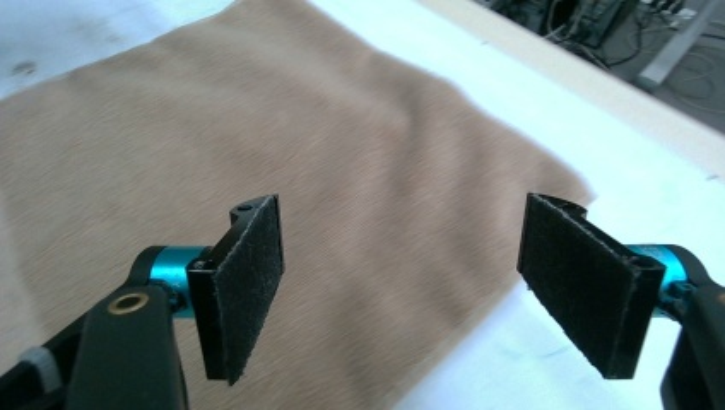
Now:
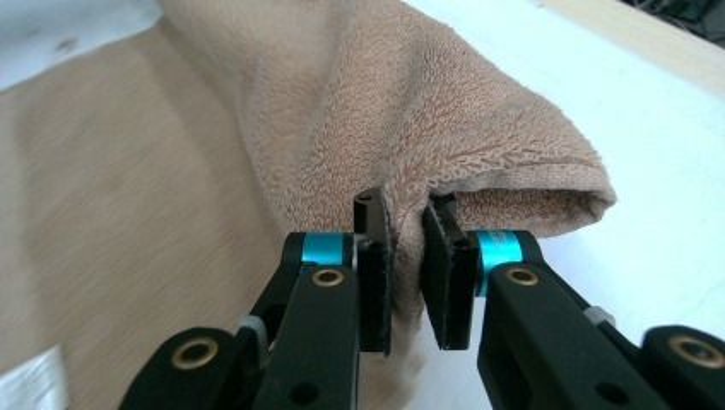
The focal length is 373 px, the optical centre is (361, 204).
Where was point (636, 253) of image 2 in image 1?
hidden
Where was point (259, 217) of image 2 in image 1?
hidden
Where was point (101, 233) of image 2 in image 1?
[101, 257]
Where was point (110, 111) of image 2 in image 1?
[90, 136]
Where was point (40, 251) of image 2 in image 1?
[34, 279]
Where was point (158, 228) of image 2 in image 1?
hidden
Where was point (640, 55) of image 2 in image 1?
[565, 87]
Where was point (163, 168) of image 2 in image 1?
[159, 191]
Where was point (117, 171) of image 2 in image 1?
[108, 196]
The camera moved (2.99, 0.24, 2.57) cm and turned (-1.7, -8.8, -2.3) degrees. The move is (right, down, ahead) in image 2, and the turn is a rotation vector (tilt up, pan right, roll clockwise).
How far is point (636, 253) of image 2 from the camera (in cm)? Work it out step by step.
Same point in image 1: hidden, so can't triangulate
Estimated depth ≈ 17.2 cm
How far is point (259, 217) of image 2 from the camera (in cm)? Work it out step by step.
Same point in image 1: hidden, so can't triangulate
Estimated depth ≈ 19.0 cm
